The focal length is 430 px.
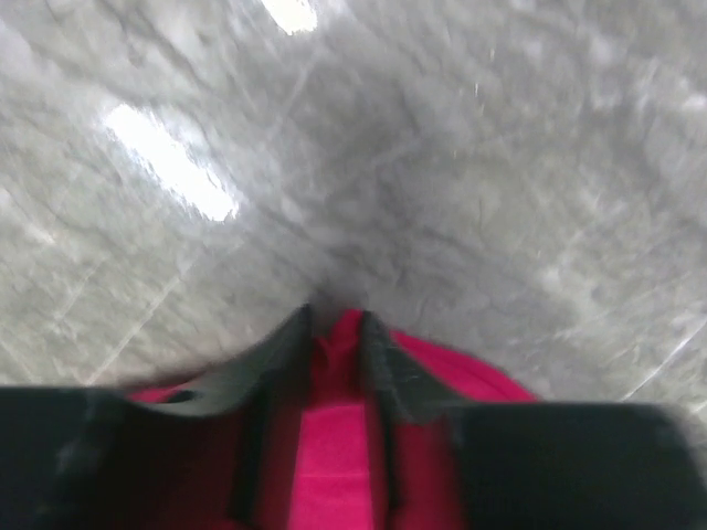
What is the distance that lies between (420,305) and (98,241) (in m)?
0.110

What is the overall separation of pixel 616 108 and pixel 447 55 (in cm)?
5.5

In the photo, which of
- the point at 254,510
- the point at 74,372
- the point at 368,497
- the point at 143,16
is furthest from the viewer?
the point at 368,497

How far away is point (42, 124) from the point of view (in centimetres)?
12.4

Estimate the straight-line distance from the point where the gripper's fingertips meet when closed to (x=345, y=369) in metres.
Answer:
0.020

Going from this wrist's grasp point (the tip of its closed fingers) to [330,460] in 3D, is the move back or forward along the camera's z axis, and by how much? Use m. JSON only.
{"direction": "forward", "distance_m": 0.027}

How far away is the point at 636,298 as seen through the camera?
0.157 m

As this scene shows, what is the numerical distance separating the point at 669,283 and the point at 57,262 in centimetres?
21.4

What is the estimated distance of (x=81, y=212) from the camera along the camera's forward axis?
0.135 metres

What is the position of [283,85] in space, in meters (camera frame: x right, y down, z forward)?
(-0.020, -0.052, 0.123)

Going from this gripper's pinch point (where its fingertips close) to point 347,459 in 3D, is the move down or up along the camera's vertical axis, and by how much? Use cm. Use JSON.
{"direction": "down", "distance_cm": 6.1}

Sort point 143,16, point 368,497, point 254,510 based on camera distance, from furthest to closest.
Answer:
point 368,497
point 143,16
point 254,510

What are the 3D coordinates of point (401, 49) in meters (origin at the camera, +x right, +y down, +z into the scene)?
(0.014, -0.061, 0.120)

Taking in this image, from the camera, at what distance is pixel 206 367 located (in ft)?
0.530

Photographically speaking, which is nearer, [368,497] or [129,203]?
[129,203]

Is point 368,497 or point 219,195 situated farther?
point 368,497

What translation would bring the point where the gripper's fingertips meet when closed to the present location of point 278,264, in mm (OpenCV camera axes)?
(-19, -19, -4)

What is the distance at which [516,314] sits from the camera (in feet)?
0.517

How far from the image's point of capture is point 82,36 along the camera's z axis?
116mm

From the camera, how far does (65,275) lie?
14.4 cm

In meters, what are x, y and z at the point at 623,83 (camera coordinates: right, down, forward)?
(0.080, -0.055, 0.127)

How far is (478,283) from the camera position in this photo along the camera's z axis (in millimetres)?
152

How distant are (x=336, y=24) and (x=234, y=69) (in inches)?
1.21

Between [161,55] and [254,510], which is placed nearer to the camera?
[254,510]

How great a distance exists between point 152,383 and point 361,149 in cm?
11.7

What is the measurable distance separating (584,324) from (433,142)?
91mm

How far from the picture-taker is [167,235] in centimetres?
14.0
